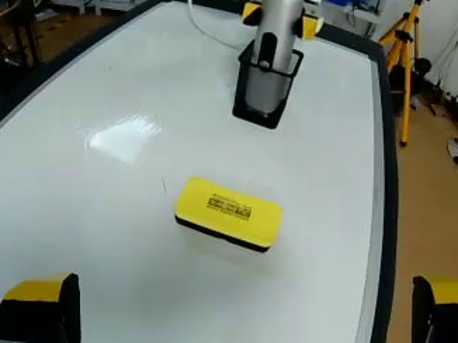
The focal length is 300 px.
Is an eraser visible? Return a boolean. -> True
